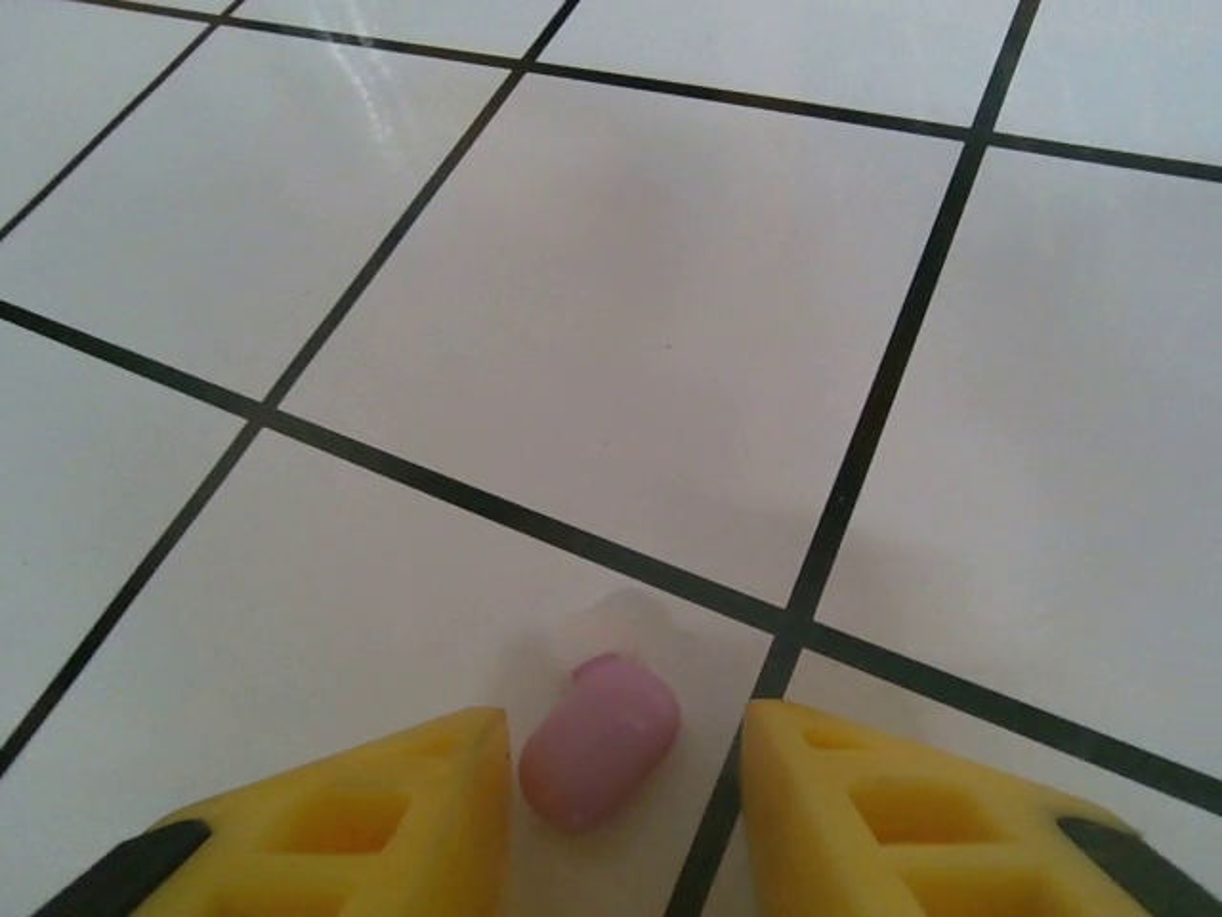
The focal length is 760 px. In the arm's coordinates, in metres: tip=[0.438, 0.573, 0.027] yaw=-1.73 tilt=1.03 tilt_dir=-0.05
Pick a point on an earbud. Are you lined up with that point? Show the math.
Earbud: at (600, 742)
Where the gripper would land if lowered straight down: (627, 744)
Offset right in the image ≈ -0.002 m
Offset up in the image ≈ 0.000 m
Image right, in the arm's axes = (cos(yaw), sin(yaw)) = (cos(-1.73), sin(-1.73)) = (-0.159, -0.987)
Image up, in the arm's axes = (-sin(yaw), cos(yaw)) = (0.987, -0.159)
Move = offset right * image right + offset up * image up = -0.002 * (-0.159, -0.987) + 0.000 * (0.987, -0.159) = (0.000, 0.002) m
New position = tip + move = (0.438, 0.573) + (0.000, 0.002) = (0.438, 0.575) m
Distance to move = sqrt(0.000^2 + 0.002^2) = 0.002 m
Lined up (within 0.02 m)? 0.002 < 0.02, so yes
